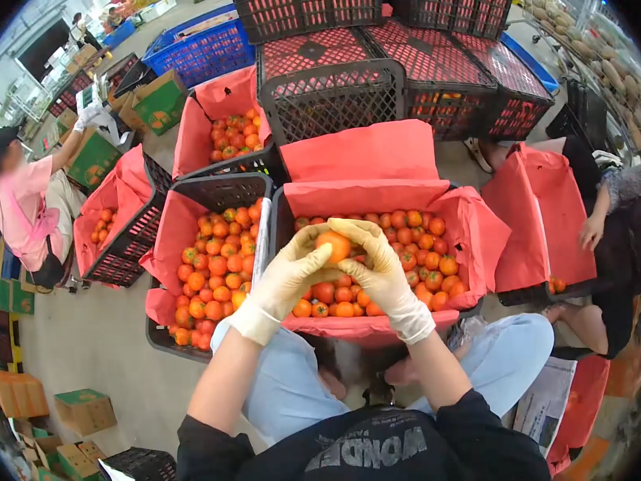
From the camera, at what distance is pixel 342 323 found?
48.5 cm

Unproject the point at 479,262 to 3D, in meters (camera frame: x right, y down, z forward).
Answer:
(0.369, 0.049, 0.489)

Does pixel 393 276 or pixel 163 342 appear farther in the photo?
pixel 163 342

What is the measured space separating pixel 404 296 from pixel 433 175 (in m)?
0.440

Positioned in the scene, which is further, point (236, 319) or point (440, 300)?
point (440, 300)

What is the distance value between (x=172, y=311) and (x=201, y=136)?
2.071 feet

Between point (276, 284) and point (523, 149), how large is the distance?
830 mm

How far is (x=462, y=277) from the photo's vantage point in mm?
545

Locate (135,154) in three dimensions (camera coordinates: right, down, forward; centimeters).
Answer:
(-67.4, -32.4, 67.9)

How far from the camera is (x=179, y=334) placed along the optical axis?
57.4 cm

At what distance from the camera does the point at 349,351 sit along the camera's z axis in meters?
0.698

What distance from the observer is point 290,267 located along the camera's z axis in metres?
0.293

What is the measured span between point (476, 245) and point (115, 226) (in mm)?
1310

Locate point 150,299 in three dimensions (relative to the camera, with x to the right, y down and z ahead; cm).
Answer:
(-45.5, 15.4, 53.6)

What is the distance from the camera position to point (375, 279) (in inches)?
12.14

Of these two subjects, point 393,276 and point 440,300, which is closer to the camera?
point 393,276

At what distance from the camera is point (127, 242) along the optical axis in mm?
693

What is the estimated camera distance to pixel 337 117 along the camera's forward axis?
1.847ft

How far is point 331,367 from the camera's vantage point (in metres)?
0.726

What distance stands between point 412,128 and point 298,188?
0.344 m

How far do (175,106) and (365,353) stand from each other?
1.450 meters
